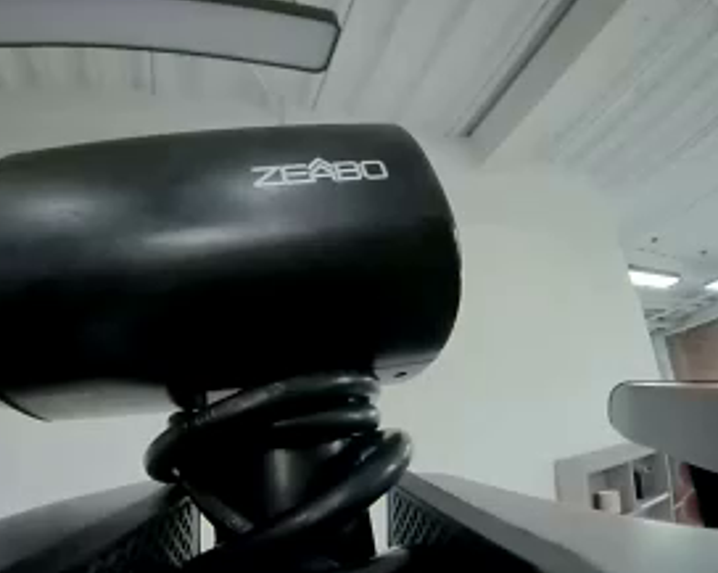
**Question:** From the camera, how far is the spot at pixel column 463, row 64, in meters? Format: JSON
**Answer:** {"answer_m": 1.510}

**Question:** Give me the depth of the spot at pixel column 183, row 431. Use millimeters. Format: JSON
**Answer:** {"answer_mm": 87}

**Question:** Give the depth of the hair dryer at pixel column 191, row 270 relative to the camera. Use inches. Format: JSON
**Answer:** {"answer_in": 3.2}

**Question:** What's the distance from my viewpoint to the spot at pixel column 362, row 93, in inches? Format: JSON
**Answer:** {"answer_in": 63.5}

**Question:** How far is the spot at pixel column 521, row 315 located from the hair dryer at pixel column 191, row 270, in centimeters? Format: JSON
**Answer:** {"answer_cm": 172.4}

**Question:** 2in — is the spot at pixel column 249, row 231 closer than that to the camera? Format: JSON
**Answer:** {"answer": false}

